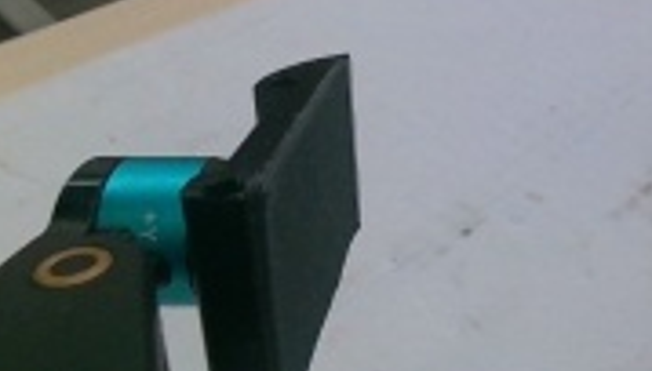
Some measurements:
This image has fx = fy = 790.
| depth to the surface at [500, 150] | 12.9 inches. |
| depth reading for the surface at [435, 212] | 12.2 inches. |
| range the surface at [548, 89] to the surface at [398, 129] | 2.9 inches. |
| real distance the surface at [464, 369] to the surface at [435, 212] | 2.8 inches. |
